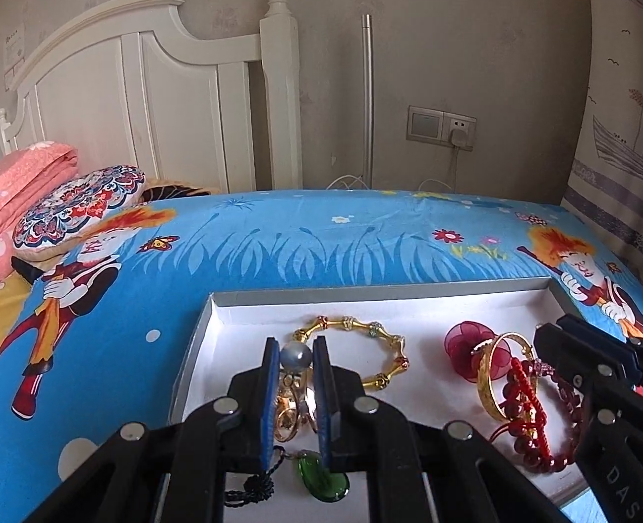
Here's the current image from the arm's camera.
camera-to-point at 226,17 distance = 570 mm
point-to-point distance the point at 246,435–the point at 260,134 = 749 mm
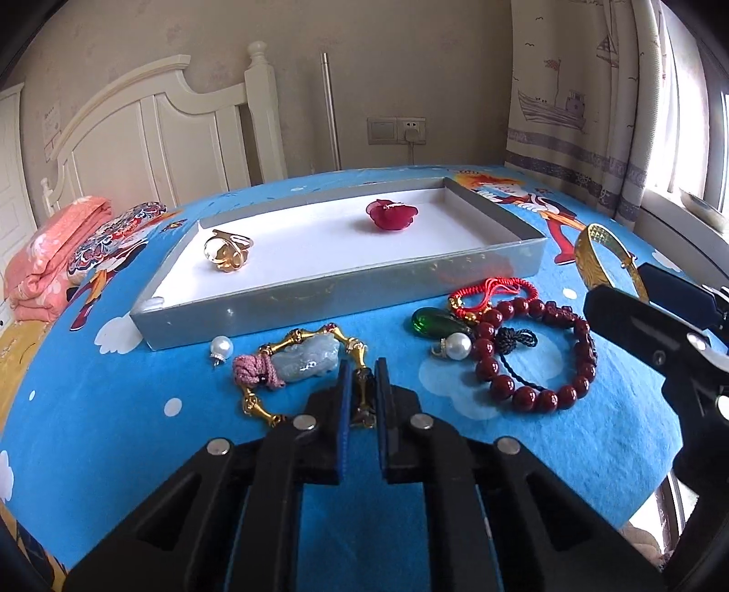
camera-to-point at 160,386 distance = 129 mm
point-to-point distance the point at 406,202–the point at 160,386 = 290 mm
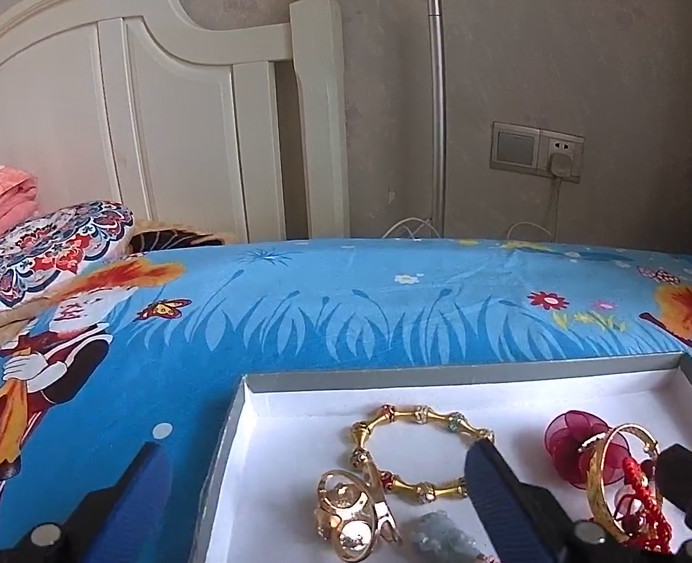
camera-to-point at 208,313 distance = 330 mm
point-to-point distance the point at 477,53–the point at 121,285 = 656 mm
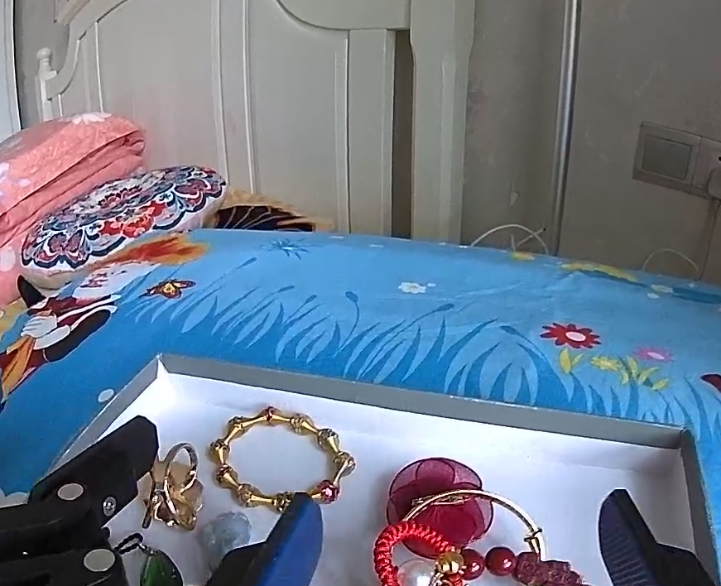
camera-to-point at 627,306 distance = 356 mm
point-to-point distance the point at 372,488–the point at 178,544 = 94 mm
